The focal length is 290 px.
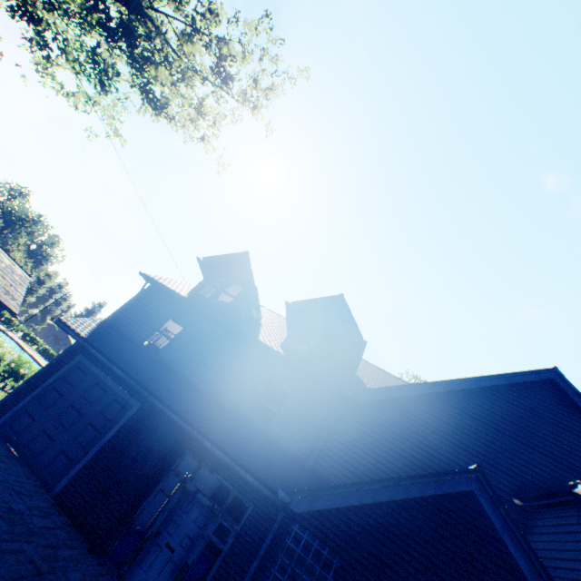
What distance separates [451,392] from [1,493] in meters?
12.3

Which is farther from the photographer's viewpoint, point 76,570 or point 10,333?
point 10,333

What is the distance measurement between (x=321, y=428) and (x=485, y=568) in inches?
183

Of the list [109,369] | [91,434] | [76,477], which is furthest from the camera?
[109,369]

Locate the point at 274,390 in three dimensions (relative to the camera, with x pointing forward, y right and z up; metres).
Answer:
(13.16, -0.72, -4.54)

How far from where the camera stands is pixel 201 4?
1204 centimetres

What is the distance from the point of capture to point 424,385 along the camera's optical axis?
937 centimetres

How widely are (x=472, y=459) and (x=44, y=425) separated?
518 inches

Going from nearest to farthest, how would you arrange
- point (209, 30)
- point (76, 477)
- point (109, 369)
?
1. point (76, 477)
2. point (109, 369)
3. point (209, 30)

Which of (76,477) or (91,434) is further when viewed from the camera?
(91,434)

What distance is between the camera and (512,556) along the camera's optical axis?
489 centimetres

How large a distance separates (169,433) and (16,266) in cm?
2028

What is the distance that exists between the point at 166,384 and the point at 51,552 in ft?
13.8

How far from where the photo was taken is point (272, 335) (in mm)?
12398

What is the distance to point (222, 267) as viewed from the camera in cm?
1407

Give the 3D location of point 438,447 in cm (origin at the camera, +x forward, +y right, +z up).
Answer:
(864, 439, -466)

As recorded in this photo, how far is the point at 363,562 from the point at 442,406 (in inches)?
223

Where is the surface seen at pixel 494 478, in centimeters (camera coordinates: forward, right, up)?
(810, 568, -525)

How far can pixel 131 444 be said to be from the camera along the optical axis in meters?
8.84

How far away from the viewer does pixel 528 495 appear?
7219 mm

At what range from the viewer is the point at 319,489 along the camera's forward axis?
5.43m

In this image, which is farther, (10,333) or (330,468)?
(10,333)

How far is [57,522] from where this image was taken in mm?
7133
